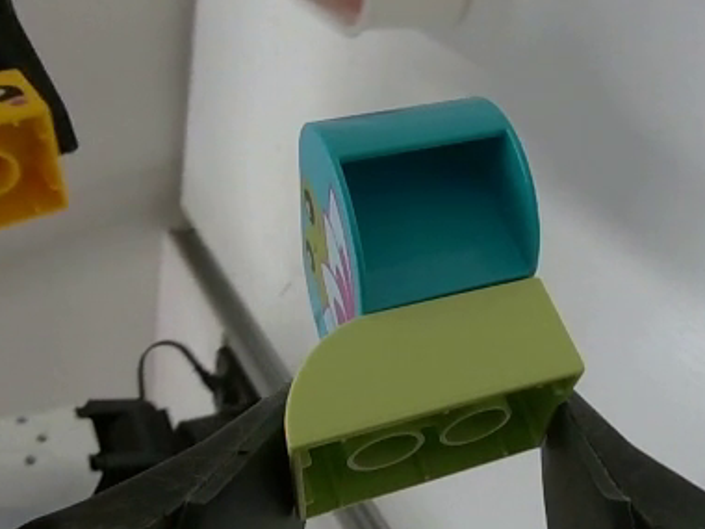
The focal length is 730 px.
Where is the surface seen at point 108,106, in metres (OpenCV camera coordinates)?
(-0.233, -0.152, 0.751)

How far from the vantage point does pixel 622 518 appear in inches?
2.92

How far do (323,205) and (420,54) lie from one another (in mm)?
298

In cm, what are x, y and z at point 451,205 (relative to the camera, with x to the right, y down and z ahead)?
(1.7, -1.0, 12.7)

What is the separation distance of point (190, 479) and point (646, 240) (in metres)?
0.230

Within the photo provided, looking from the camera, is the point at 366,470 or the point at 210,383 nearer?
the point at 366,470

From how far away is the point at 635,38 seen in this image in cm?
27.4

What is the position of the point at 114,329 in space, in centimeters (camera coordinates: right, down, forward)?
(-27.4, 7.7, 88.9)

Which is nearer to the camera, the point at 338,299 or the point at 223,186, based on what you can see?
the point at 338,299

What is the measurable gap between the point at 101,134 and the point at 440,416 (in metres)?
0.712

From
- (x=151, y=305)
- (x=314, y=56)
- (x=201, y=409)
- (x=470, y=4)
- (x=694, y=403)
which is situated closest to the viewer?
(x=694, y=403)

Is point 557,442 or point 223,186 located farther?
point 223,186

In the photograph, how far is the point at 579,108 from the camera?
302 millimetres

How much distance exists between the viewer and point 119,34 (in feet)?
2.361

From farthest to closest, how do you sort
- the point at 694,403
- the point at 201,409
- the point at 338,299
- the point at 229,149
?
the point at 201,409
the point at 229,149
the point at 694,403
the point at 338,299

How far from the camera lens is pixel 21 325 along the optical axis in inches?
32.78

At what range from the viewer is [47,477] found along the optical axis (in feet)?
1.737

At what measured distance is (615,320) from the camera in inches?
11.52

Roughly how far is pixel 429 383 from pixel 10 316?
804 millimetres

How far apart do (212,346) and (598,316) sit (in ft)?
1.647

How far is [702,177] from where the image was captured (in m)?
0.252

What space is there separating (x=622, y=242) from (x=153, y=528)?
0.250 metres

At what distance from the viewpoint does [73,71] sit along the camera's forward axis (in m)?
0.719
